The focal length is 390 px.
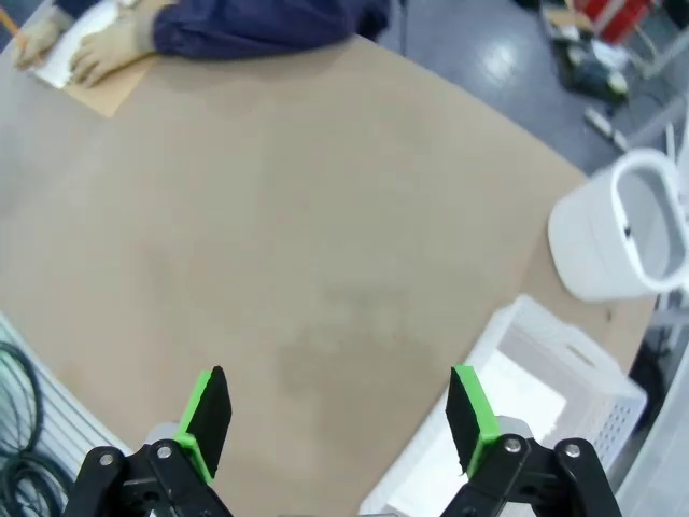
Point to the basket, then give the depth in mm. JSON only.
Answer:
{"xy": [582, 360], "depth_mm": 359}

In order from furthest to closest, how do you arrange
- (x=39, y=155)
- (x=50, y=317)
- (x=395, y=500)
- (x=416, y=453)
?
(x=39, y=155)
(x=50, y=317)
(x=395, y=500)
(x=416, y=453)

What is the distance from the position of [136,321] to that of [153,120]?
10.04 inches

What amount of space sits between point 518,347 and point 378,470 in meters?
0.21

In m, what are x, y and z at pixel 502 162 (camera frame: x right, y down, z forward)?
(0.190, -0.127, 0.434)

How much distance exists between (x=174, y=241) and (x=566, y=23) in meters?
1.93

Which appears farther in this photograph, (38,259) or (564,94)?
(564,94)

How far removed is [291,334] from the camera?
0.41m

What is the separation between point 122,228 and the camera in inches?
16.60

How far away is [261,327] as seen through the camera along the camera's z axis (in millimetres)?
409

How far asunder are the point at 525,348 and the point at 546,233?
0.14 m

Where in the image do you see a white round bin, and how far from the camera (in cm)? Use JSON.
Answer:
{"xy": [624, 231], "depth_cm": 29.0}

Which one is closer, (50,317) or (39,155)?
(50,317)

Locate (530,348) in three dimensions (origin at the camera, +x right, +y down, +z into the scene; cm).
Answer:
(21.1, 9.2, 40.5)

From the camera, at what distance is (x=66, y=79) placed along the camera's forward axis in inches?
17.63

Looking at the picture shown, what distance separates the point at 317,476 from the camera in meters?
0.39

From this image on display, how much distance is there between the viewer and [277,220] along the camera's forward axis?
1.388 ft

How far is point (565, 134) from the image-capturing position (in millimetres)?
1385

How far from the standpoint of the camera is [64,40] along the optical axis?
18.08 inches
